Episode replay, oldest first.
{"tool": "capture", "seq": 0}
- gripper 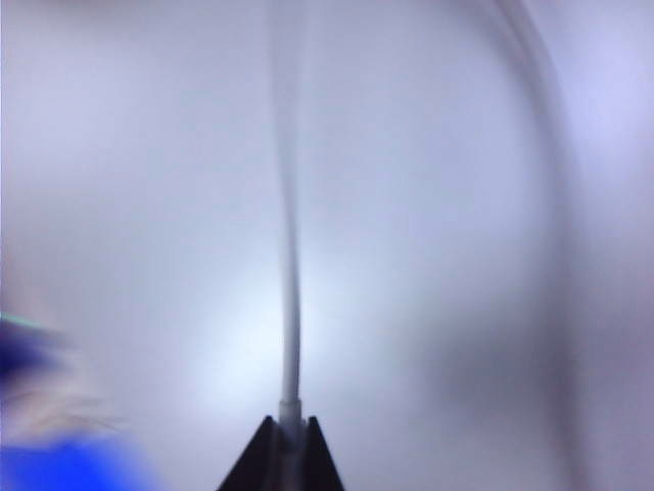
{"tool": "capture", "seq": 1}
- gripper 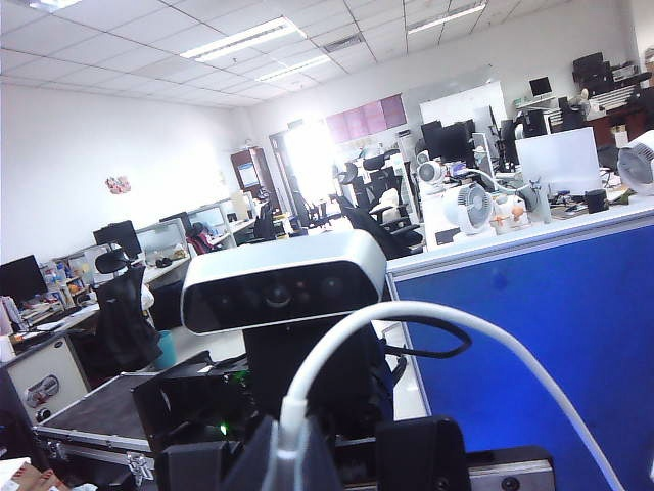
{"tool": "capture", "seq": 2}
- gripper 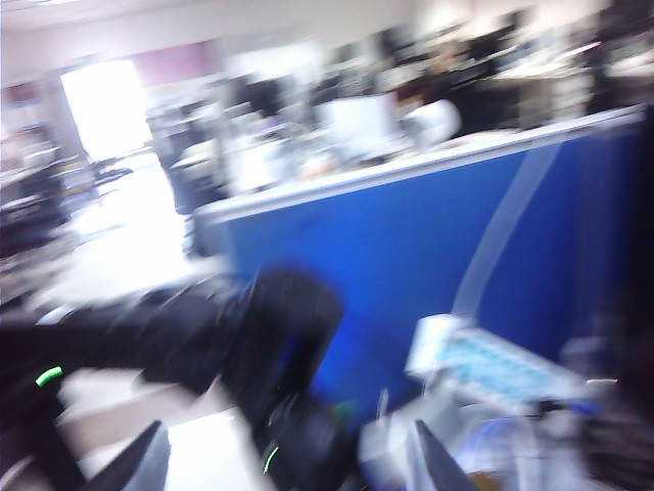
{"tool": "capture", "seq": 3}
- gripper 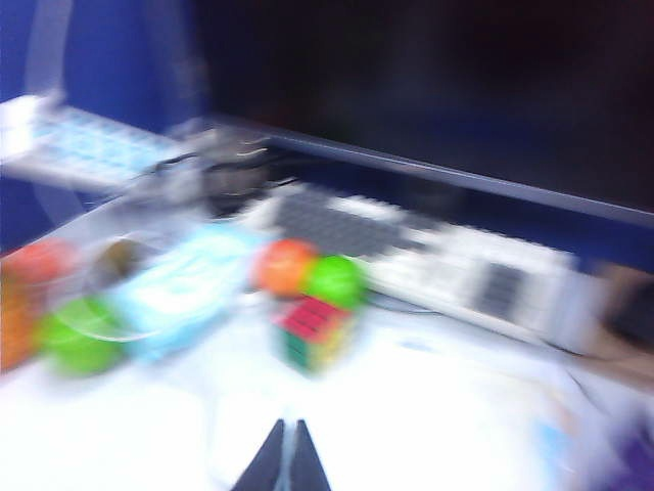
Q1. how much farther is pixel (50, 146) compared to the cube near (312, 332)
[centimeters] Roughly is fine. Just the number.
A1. 16

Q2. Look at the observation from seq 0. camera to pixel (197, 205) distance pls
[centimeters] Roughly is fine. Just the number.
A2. 16

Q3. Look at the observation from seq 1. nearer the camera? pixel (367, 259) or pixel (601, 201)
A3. pixel (367, 259)

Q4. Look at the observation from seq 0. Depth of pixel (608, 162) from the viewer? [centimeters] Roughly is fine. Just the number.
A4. 11

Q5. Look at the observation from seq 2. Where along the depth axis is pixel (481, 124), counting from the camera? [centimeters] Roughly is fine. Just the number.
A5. 360

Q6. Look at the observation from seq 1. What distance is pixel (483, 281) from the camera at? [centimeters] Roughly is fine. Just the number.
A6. 58

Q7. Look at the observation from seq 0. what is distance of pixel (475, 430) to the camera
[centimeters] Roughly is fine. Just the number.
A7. 13

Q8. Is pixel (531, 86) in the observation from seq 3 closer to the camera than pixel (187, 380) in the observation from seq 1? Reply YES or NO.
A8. YES

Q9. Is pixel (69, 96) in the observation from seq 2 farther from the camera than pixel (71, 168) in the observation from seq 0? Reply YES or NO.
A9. YES

